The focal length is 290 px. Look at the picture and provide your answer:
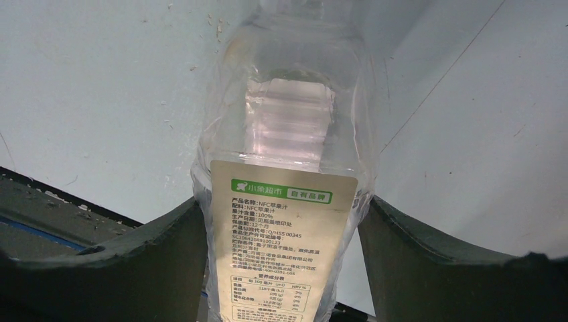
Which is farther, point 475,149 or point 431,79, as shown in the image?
point 475,149

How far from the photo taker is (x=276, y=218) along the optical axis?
4.04 inches

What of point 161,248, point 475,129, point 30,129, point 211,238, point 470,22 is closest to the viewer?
point 161,248

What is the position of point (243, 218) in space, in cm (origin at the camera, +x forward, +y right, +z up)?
(10.5, -1.6, -2.1)

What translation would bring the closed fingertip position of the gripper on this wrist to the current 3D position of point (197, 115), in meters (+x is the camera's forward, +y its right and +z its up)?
(0.048, -0.060, 0.050)

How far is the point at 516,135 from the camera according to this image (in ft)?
0.624

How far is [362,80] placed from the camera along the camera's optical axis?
0.538 feet

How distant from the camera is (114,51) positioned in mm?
176

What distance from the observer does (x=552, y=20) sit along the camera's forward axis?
15.2cm

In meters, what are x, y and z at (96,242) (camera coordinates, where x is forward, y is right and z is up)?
(0.279, -0.186, -0.079)

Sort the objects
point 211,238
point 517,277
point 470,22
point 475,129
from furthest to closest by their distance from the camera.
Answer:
1. point 475,129
2. point 470,22
3. point 211,238
4. point 517,277

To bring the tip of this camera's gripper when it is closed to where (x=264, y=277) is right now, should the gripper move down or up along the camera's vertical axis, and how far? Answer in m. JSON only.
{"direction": "down", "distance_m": 0.032}

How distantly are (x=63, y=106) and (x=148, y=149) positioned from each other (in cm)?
6.2

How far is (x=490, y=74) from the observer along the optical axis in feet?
0.556

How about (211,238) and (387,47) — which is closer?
(211,238)

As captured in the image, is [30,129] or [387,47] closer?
[387,47]

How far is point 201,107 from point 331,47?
94 millimetres

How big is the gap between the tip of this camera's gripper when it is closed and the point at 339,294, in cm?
20.9

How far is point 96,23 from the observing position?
0.167 metres

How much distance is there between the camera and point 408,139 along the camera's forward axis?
19.8 cm

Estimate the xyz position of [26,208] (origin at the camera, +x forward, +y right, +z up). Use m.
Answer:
(0.259, -0.236, -0.043)

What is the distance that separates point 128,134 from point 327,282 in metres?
0.174

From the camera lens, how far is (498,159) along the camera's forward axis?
0.201m

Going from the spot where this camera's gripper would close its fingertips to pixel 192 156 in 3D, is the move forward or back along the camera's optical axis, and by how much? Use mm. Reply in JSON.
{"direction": "forward", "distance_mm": 68}

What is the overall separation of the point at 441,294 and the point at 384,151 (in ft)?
0.490

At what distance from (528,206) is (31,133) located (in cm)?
38.7
